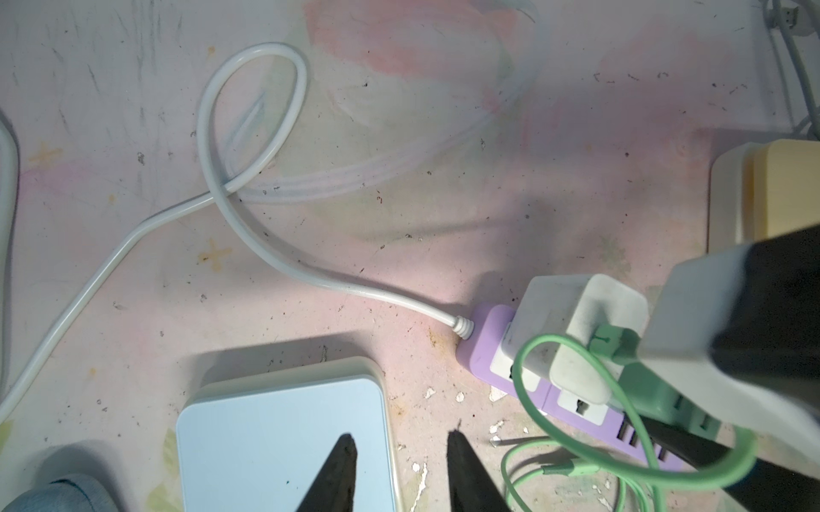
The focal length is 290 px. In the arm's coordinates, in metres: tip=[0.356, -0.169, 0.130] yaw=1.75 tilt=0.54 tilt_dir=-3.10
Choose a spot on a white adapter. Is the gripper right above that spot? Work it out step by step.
White adapter: at (568, 304)
Spot straight below the gripper: (388, 358)
Error right in the image ~ 0.084 m
Error up in the image ~ 0.039 m
Image right, in the arm's axes = (cos(yaw), sin(yaw)) = (cos(1.75), sin(1.75)) = (-0.178, 0.984)
Image up, in the arm's axes = (-sin(yaw), cos(yaw)) = (-0.984, -0.178)
Move = error right * image right + error up * image up = 0.084 * (-0.178, 0.984) + 0.039 * (-0.984, -0.178) = (-0.053, 0.076) m
Goal = tip + move = (0.356, -0.169) + (-0.053, 0.076) = (0.303, -0.093) m
Length of the move = sqrt((-0.053)**2 + 0.076**2) = 0.093 m
Lined up (within 0.02 m)? 0.093 >= 0.02, so no
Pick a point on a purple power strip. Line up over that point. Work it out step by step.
Purple power strip: at (476, 350)
Spot straight below the gripper: (388, 358)
Error right in the image ~ 0.056 m
Error up in the image ~ 0.010 m
Image right, in the arm's axes = (cos(yaw), sin(yaw)) = (cos(1.75), sin(1.75)) = (-0.178, 0.984)
Image up, in the arm's axes = (-sin(yaw), cos(yaw)) = (-0.984, -0.178)
Move = error right * image right + error up * image up = 0.056 * (-0.178, 0.984) + 0.010 * (-0.984, -0.178) = (-0.020, 0.053) m
Goal = tip + move = (0.356, -0.169) + (-0.020, 0.053) = (0.336, -0.116) m
Length of the move = sqrt((-0.020)**2 + 0.053**2) = 0.057 m
Already lined up (within 0.02 m)? 0.057 >= 0.02, so no
